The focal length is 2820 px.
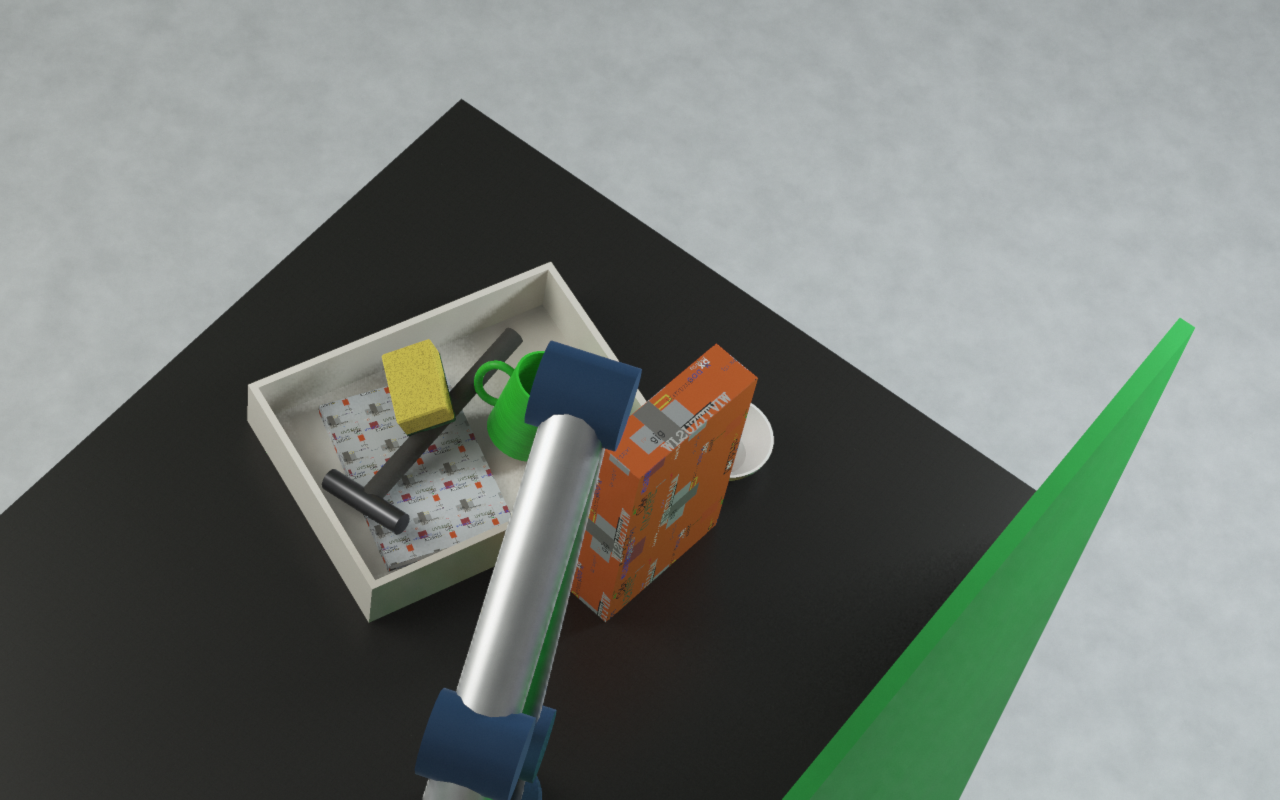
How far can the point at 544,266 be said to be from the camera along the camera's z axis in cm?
335.9

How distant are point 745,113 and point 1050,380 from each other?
2.261 feet

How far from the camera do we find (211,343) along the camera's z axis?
10.923ft

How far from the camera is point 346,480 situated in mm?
3206

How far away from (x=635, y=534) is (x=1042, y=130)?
1.930 metres

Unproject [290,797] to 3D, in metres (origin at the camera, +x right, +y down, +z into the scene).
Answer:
(-0.374, 0.426, 3.020)

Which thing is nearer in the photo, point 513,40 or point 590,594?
point 590,594

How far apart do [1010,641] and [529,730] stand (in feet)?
3.336

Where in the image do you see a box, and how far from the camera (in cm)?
(663, 481), 300.4 cm

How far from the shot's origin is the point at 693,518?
3186 mm

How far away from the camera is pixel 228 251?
4407 millimetres

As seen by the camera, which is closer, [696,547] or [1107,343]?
[696,547]

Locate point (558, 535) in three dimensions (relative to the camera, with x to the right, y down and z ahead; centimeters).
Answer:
(-7.2, 11.9, 248.3)

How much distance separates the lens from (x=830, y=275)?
4528 mm

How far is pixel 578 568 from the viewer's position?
3.155 metres

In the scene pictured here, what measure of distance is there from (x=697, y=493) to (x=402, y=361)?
0.379m

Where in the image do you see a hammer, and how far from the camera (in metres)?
(412, 449), 3.220 metres

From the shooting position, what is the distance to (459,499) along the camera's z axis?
323.3 cm
